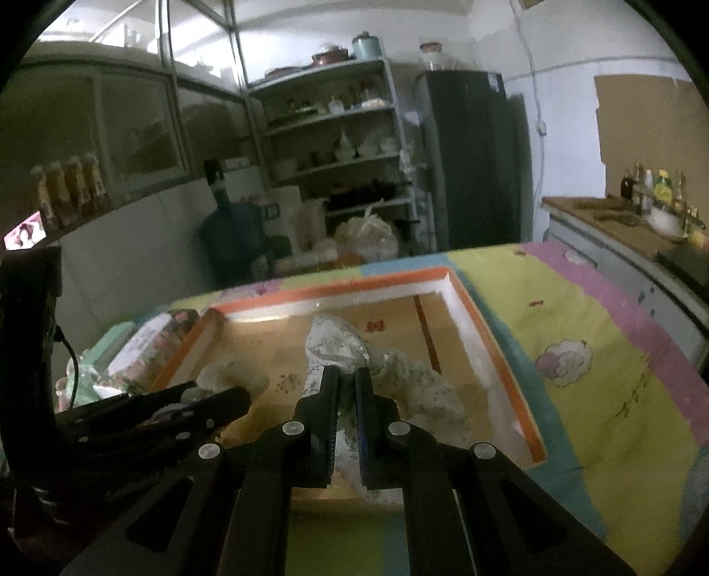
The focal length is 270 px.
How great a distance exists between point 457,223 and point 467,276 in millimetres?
1585

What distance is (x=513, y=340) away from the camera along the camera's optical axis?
0.210 metres

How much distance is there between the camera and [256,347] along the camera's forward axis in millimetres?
279

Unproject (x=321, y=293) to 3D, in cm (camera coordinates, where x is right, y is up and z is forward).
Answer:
(-3.1, 1.1, 30.9)

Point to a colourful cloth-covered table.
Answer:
[597,363]

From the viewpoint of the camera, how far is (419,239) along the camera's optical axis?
81.26 inches

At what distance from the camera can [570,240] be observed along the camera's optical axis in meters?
0.737

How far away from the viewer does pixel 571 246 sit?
731mm

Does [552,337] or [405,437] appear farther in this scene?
[552,337]

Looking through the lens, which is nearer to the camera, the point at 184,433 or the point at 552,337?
the point at 184,433

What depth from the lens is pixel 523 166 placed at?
1480mm

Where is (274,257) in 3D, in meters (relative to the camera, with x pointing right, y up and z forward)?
(-0.322, 0.197, 1.151)

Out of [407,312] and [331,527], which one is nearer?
[331,527]

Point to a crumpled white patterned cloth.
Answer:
(336, 343)

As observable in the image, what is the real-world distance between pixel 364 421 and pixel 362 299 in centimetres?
23.3

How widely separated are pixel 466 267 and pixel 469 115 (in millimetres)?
1600

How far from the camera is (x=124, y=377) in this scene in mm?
187

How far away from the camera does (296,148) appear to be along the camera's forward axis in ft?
6.022

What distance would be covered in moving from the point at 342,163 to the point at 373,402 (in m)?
1.885
